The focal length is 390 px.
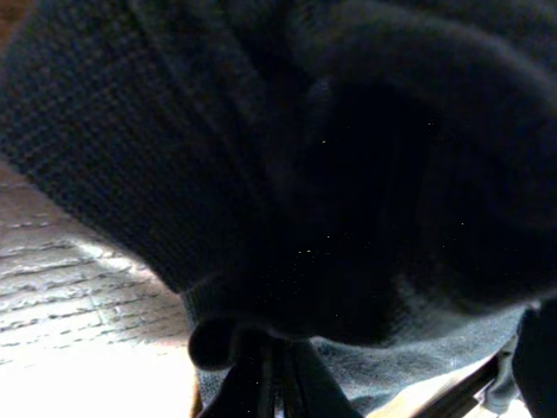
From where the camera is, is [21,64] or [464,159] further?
[464,159]

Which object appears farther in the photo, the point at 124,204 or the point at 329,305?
the point at 329,305

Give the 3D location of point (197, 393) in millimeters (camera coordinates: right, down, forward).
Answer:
(-22, 49, 103)

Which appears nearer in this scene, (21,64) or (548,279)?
(21,64)

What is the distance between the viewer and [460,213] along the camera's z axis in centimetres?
7.6

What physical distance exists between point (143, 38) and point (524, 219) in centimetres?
7.4

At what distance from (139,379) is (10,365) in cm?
2.9

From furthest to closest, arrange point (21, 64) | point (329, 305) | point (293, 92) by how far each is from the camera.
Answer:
point (329, 305) → point (293, 92) → point (21, 64)

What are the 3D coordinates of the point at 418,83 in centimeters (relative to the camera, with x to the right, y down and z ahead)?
(2.3, -2.1, 6.4)

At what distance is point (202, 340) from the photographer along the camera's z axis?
0.254 feet

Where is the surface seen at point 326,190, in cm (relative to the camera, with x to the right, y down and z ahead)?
(0.9, -0.3, 7.3)

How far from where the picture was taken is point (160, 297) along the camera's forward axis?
7.2cm

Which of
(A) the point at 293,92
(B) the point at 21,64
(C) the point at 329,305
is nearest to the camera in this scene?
(B) the point at 21,64

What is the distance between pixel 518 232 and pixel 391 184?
0.028 m

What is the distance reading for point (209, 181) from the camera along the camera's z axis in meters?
0.061

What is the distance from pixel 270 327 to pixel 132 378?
31mm

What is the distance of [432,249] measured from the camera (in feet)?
0.258

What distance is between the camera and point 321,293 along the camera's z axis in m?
0.082

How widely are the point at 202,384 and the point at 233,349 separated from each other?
0.024 m

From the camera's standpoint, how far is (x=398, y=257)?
0.080 m

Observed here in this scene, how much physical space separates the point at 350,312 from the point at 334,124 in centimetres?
4.1

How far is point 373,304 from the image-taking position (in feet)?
0.274

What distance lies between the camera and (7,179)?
4.5 cm
